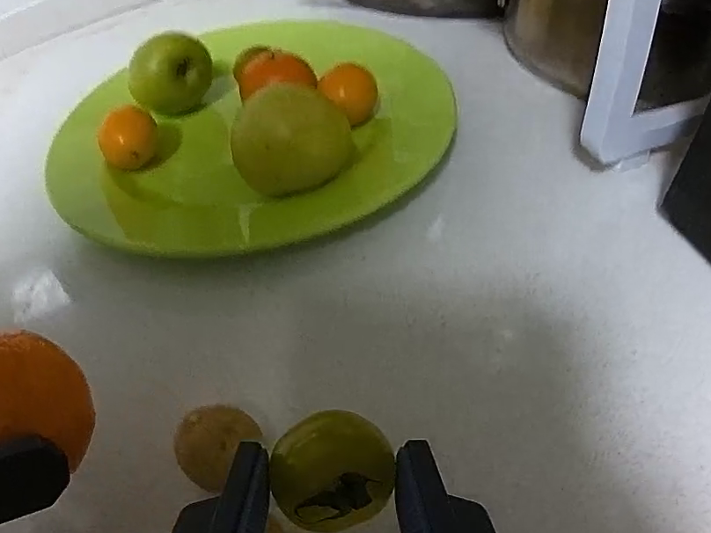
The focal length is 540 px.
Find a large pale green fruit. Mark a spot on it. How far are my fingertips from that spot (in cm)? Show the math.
Where the fingertips would meet: pixel (336, 460), depth: about 12.9 cm
Large pale green fruit: pixel (291, 140), depth: about 21.0 cm
Forward = object depth - fingertip depth = 21.0 - 12.9 = 8.1 cm
Right of the fingertips: about -1.7 cm
Down from the fingertips: about -10.5 cm
Distance = sqrt(forward^2 + right^2 + down^2) = sqrt(8.1^2 + (-1.7)^2 + (-10.5)^2) = 13.4 cm
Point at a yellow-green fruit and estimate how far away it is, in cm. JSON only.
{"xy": [331, 469], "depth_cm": 11.8}
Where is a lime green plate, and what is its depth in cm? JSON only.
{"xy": [179, 208], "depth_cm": 23.7}
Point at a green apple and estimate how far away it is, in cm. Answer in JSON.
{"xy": [170, 72], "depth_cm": 26.9}
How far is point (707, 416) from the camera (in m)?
0.165
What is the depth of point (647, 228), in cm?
22.5
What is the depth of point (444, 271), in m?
0.216
